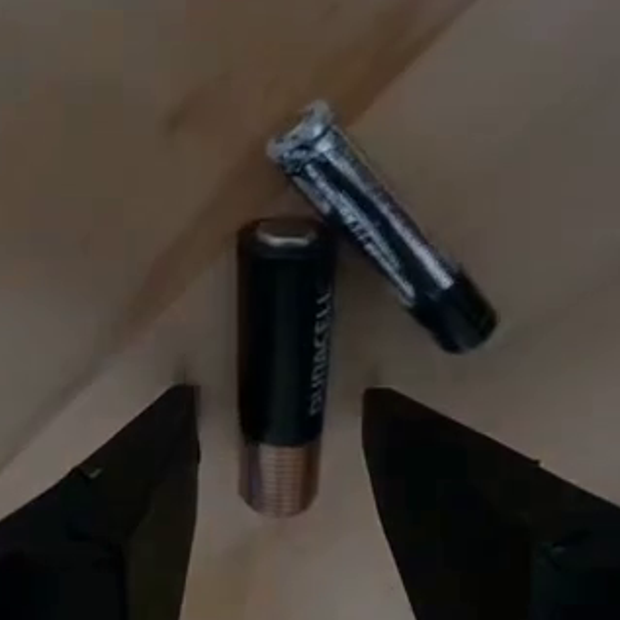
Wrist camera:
Q: To pick up the battery located at (284, 243), how wide is it across? In mm, please.
A: 14
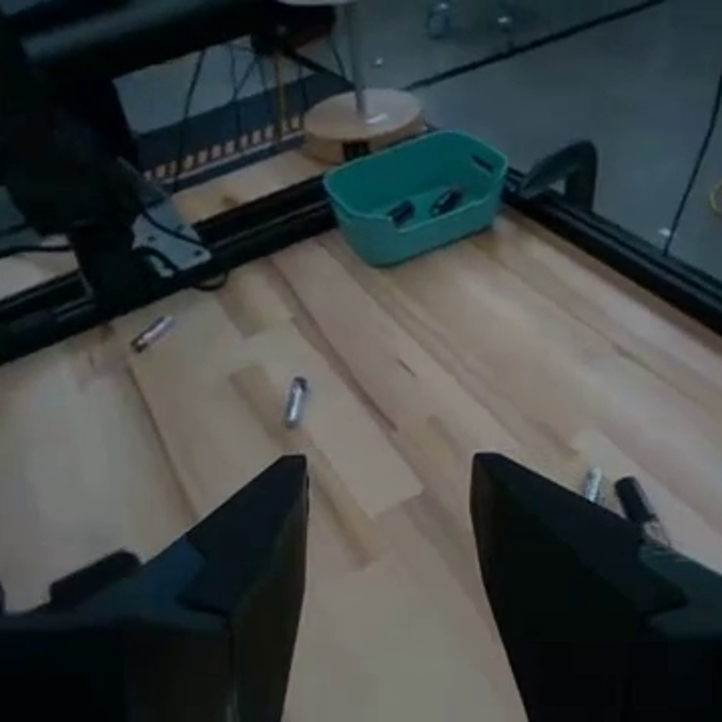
Q: To pick up the small teal plastic tray, how wide is it across? In mm, please.
A: 164
